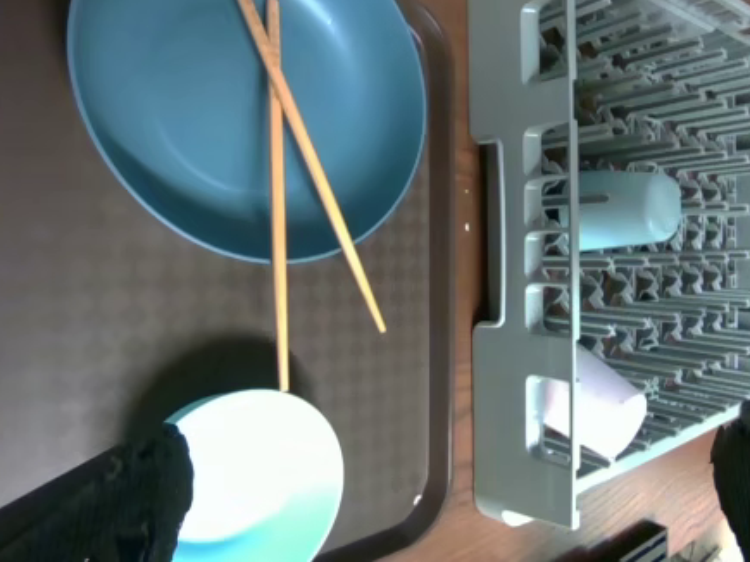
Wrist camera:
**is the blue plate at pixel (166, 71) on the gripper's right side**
nope

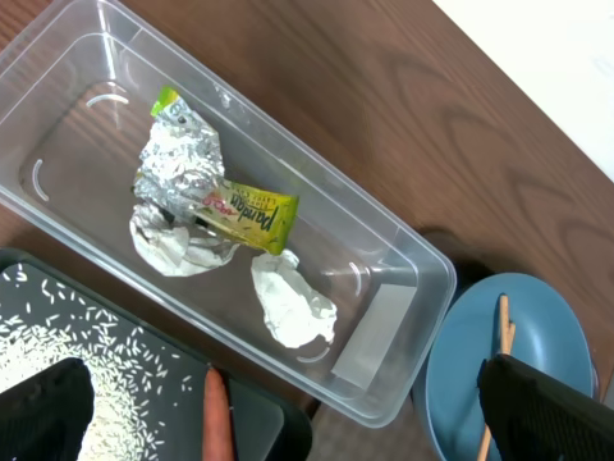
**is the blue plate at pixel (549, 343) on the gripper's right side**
yep

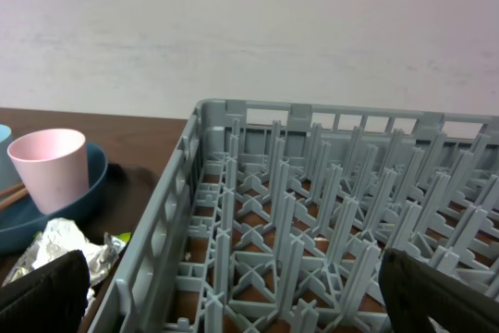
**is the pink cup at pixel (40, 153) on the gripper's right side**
nope

